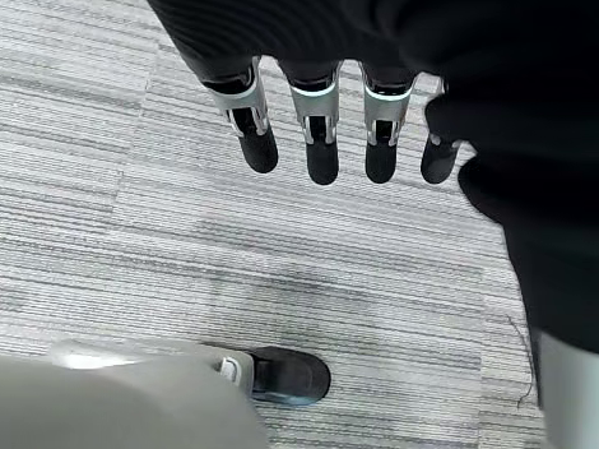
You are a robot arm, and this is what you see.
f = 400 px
Between the surface at <50, 274> and the surface at <72, 23>, the one closer to the camera is the surface at <50, 274>.
Relative to the camera, the surface at <120, 271> is deeper than the surface at <238, 69> by 0.431 meters.
Of the surface at <54, 194> and the surface at <282, 17>, the camera is farther from the surface at <54, 194>.
The depth of the surface at <526, 137> is 0.053 meters.
The Euclidean distance from the surface at <72, 23> to the surface at <50, 274> measures 0.359 meters.
The surface at <282, 17> lies at a distance from the surface at <238, 69> of about 0.035 meters.
